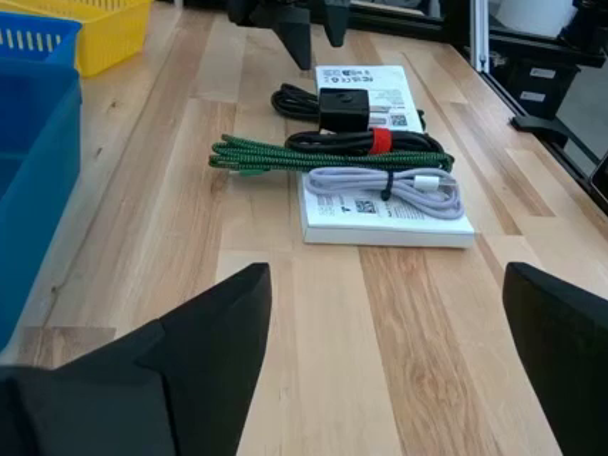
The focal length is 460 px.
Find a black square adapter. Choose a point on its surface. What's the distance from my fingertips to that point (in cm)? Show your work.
Where the fingertips would meet: at (393, 284), depth ≈ 11.0 cm
Black square adapter: at (346, 100), depth ≈ 39.0 cm
Ahead = object depth − fingertip depth = 39.0 − 11.0 = 28.0 cm
Right of the fingertips ≈ -1.4 cm
Down from the fingertips ≈ -10.6 cm
Straight-line distance = √(ahead² + right² + down²) = √(28.0² + (-1.4)² + (-10.6)²) = 30.0 cm
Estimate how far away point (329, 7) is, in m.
0.423
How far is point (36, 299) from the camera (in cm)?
24.1
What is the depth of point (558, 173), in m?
0.491
